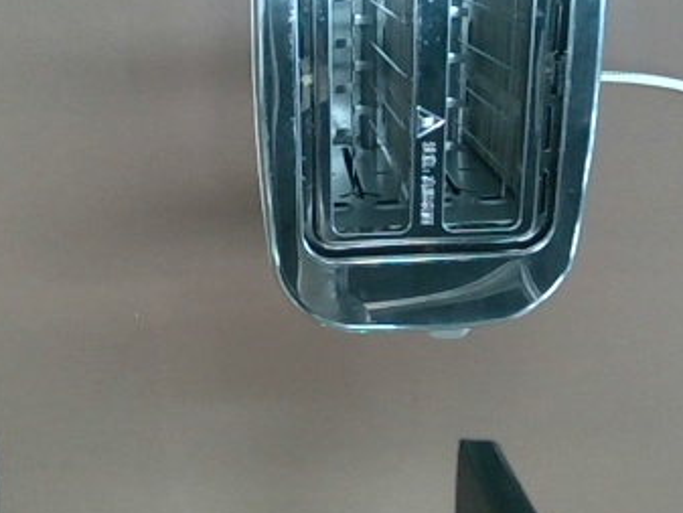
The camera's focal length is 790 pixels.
My camera shows the chrome-topped toaster at (434, 45); should I move up or down in this frame to point straight at it? -> up
Please estimate how far the chrome-topped toaster at (434, 45) lies ahead of the gripper tips along its pointing axis. No need to be exact. Write numbers in words. -> nineteen centimetres
so is the chrome-topped toaster at (434, 45) left of the tool tip or what -> no
